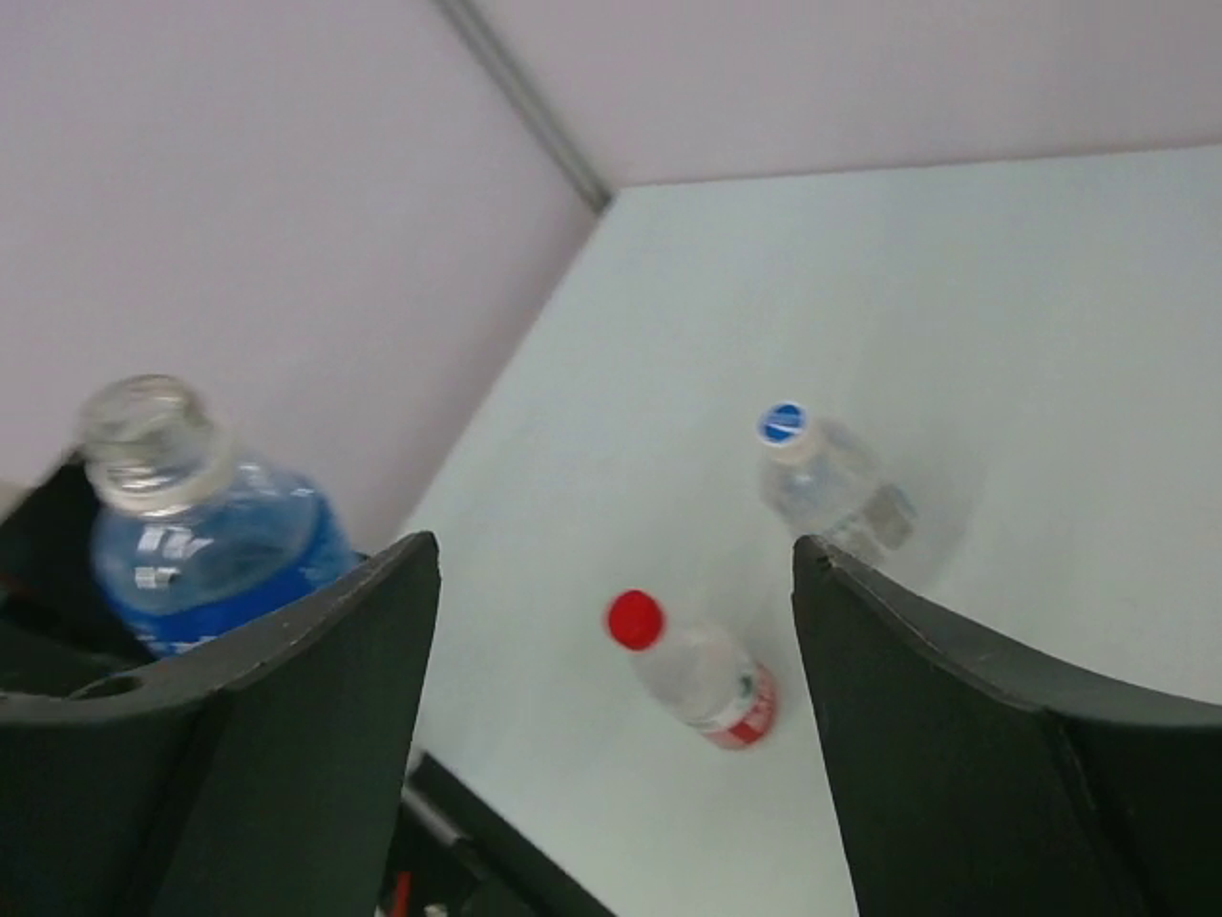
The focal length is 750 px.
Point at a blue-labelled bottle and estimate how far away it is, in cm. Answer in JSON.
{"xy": [214, 535], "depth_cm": 19.0}
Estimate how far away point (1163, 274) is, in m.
0.53
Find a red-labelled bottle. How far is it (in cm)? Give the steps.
Location: (694, 667)
Opposite edges: (658, 701), (726, 630)
Apparent size = √((726 - 658)² + (701 - 630)²) = 98 px
Actual size ≈ 6.0 cm
Distance from the camera = focal length × actual size / apparent size = 750 × 6.0 / 98 = 45.9 cm
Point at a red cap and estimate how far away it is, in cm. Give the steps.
Location: (634, 616)
Opposite edges: (616, 600), (656, 640)
Apparent size = √((656 - 616)² + (640 - 600)²) = 57 px
Actual size ≈ 3.2 cm
Distance from the camera = focal length × actual size / apparent size = 750 × 3.2 / 57 = 42.1 cm
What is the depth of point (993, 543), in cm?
49.7
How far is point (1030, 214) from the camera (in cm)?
62.3
